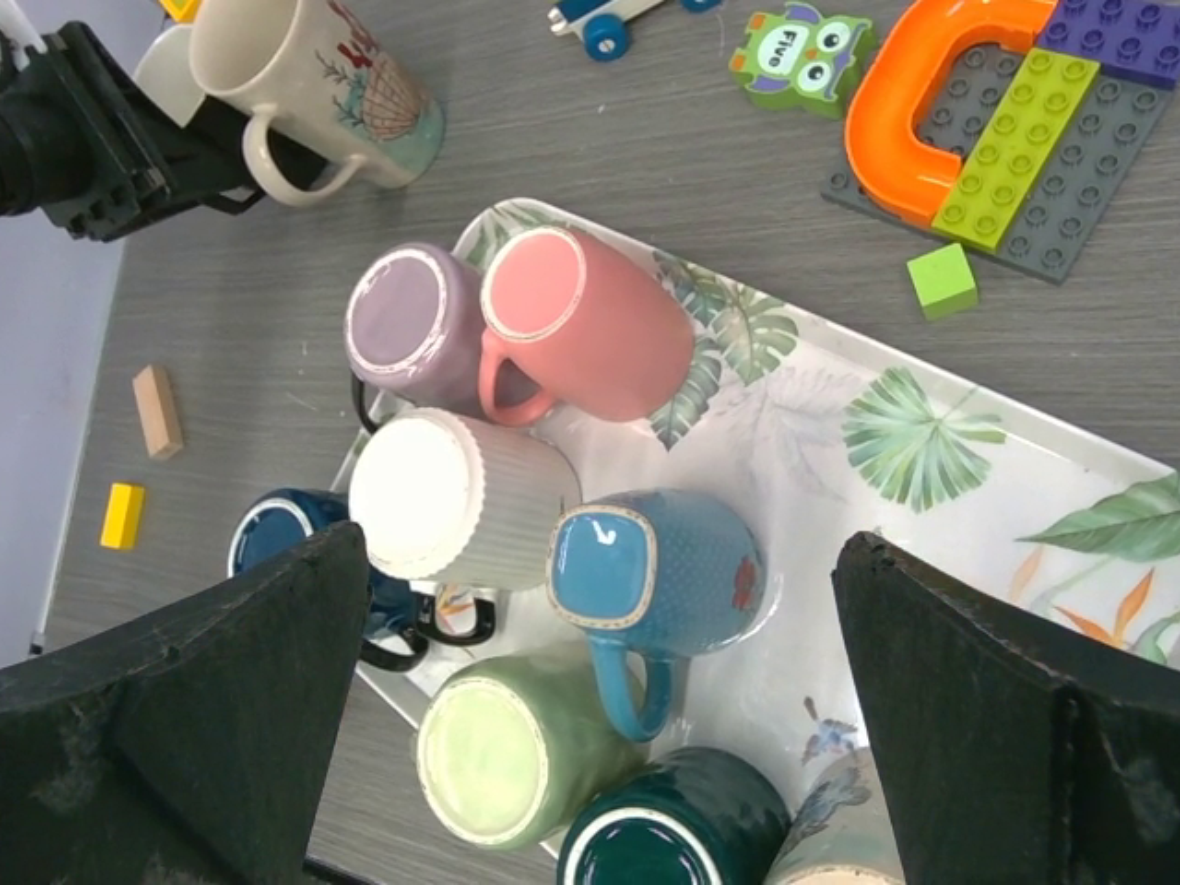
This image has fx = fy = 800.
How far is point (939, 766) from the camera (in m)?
0.103
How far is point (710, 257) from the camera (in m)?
0.451
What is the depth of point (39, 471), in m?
0.725
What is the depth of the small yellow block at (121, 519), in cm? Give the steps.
Real size ~ 4.9 cm
Opposite edges: (116, 547), (129, 486)
Apparent size = sqrt((129 - 116)**2 + (547 - 486)**2) = 62 px
Distance = focal length * real size / apparent size = 800 * 4.9 / 62 = 63.2 cm
